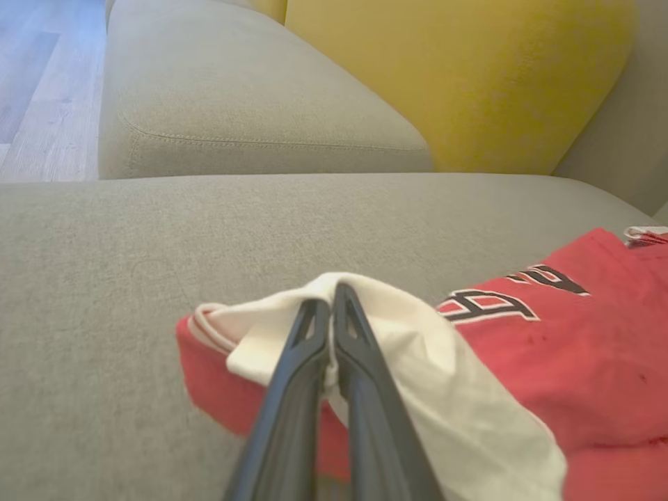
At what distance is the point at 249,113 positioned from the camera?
0.504m

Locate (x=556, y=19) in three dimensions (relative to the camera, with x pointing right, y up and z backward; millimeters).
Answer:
(354, 369, -542)

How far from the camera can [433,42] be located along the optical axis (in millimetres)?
704

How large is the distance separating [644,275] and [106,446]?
0.431 meters

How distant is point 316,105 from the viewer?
1.907ft

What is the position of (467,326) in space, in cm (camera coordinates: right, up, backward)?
(7.1, -4.1, -18.0)

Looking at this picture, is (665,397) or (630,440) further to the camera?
(665,397)

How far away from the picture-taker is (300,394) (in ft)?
0.215

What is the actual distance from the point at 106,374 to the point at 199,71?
1.804ft

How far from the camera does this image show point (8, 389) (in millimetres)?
137

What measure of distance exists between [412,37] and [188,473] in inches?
34.09

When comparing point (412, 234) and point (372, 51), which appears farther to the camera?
point (372, 51)

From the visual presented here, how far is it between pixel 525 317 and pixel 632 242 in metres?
0.303

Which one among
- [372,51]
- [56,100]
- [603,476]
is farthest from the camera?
[56,100]

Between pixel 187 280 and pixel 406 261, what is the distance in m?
0.159

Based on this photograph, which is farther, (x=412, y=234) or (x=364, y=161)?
(x=364, y=161)

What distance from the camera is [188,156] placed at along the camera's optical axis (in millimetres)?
446

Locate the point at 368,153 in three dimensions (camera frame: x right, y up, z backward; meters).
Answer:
(0.058, 0.162, -0.579)

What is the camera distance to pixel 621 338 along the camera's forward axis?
20.3 cm

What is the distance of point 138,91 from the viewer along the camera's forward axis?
0.489 meters

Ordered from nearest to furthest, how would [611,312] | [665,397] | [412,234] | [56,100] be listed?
[665,397], [611,312], [412,234], [56,100]

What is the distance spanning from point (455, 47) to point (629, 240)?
0.479 meters

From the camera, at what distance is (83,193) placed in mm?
267
